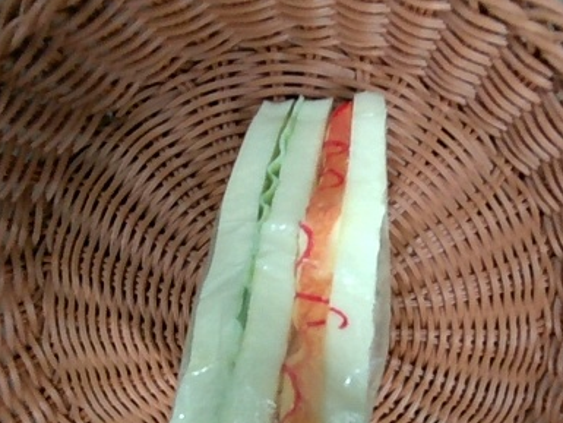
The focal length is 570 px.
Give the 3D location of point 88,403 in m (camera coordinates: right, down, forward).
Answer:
(-0.086, 0.086, 0.258)

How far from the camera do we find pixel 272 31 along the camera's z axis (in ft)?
0.711

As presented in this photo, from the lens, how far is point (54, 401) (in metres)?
0.259

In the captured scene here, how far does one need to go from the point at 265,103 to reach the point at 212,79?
0.033 m

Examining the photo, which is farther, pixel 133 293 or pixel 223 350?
pixel 133 293

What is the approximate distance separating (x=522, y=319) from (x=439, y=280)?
1.55 inches

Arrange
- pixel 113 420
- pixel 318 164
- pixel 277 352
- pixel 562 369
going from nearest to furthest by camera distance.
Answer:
pixel 277 352, pixel 318 164, pixel 562 369, pixel 113 420

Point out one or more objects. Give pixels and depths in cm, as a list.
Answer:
- weave [528, 262]: 22.2 cm
- sandwich [287, 363]: 14.1 cm

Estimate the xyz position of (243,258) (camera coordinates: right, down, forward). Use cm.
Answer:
(-1.1, 1.4, 16.4)

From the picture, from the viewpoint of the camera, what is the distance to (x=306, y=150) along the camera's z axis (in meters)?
0.188

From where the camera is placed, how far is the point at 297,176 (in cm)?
18.1

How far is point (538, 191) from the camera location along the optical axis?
21.2cm

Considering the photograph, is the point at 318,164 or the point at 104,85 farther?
the point at 104,85

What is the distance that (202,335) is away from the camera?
0.151 metres

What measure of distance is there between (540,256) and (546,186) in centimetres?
3.1

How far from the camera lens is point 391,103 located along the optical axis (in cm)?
22.2

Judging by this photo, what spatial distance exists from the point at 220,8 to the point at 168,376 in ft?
0.500

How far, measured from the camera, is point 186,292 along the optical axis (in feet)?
0.799
